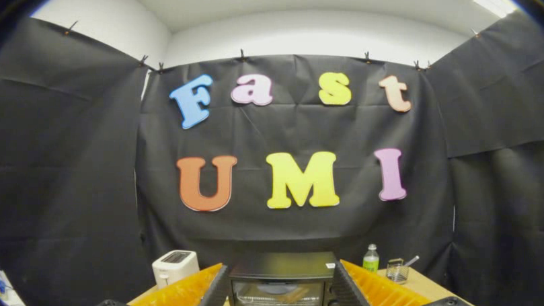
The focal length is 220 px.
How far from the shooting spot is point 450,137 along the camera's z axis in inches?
39.39

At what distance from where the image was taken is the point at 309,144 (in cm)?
110.8

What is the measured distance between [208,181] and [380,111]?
103.6 cm

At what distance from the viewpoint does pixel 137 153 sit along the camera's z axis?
3.497 ft

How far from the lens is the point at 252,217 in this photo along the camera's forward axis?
0.973 meters

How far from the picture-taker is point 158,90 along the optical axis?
4.048 ft

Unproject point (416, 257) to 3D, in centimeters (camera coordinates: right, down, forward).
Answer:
(55.2, 42.9, 60.7)

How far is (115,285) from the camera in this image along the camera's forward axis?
2.210 feet

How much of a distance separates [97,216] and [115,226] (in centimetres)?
12.0

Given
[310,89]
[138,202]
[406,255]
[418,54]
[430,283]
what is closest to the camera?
[430,283]

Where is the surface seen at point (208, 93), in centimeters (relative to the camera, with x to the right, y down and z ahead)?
(-36.8, -40.9, 122.2)

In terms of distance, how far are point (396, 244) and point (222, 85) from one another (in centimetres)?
139.3

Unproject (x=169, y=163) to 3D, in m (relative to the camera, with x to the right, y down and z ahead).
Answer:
(-0.546, 0.044, 1.082)

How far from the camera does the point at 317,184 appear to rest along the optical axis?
101.9 centimetres

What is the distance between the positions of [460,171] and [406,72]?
33.73 inches

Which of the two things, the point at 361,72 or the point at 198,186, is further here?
the point at 361,72

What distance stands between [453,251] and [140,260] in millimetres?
1744

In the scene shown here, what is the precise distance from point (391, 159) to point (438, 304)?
43.90 inches

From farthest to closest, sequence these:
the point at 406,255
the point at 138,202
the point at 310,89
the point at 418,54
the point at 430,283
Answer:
the point at 418,54 > the point at 310,89 > the point at 138,202 > the point at 406,255 > the point at 430,283

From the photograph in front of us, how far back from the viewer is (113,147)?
0.917 metres

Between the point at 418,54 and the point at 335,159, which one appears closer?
the point at 335,159

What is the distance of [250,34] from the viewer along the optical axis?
1826 mm
